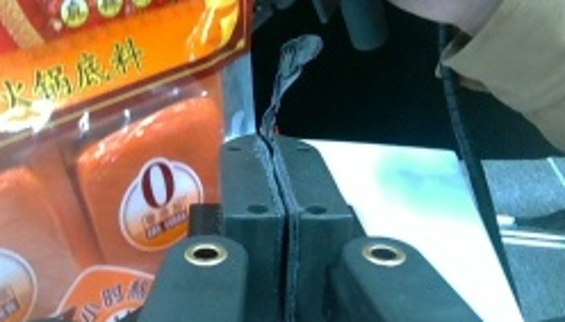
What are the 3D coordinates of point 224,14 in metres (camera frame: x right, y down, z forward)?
(-0.022, -0.052, 0.182)

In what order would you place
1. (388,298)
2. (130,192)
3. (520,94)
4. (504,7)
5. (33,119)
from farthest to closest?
(520,94)
(504,7)
(130,192)
(33,119)
(388,298)

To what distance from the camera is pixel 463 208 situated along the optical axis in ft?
1.22

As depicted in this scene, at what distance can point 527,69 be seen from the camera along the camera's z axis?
327 mm

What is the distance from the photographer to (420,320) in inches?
2.54

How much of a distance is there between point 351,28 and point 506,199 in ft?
4.50

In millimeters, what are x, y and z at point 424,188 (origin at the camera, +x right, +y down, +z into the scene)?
(107, 22, 389)

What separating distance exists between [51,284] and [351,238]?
11.7 cm

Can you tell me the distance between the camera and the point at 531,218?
59.01 inches

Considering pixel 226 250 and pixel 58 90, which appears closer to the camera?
pixel 226 250

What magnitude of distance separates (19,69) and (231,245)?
99mm

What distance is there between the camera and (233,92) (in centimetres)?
19.8

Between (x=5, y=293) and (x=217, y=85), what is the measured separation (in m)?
0.10

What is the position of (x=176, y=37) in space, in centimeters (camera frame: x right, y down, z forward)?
(-3.7, -4.2, 17.2)

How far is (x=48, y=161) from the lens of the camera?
0.15m

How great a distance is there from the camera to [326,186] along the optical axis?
10.1 centimetres

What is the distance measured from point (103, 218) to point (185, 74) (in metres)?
0.06

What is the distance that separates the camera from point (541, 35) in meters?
0.31

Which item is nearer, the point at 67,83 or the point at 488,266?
the point at 67,83

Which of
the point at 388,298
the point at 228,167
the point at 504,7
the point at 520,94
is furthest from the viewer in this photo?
the point at 520,94

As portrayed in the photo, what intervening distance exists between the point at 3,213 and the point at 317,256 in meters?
0.11

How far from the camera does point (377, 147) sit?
16.97 inches

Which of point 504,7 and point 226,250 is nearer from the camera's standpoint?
point 226,250
